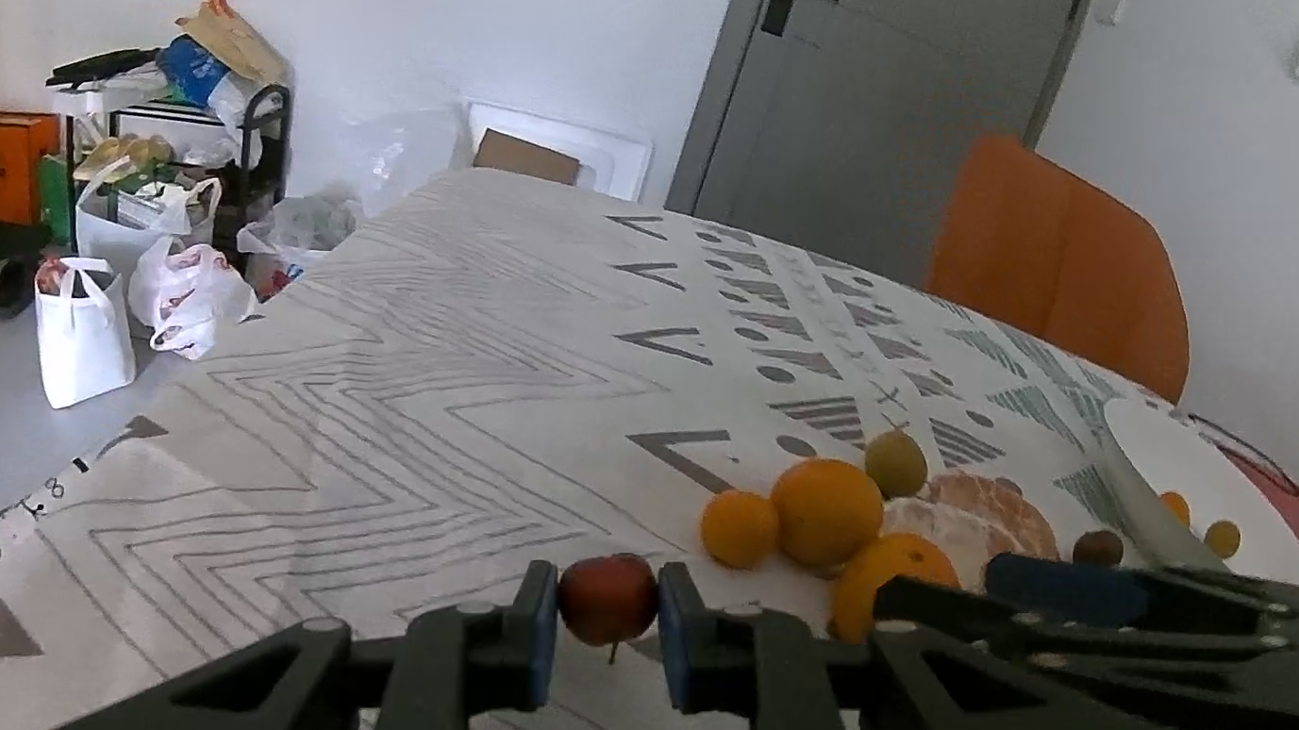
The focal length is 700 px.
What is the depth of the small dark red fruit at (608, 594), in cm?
14.5
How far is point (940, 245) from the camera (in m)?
0.694
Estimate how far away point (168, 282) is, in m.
1.199
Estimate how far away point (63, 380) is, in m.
1.061
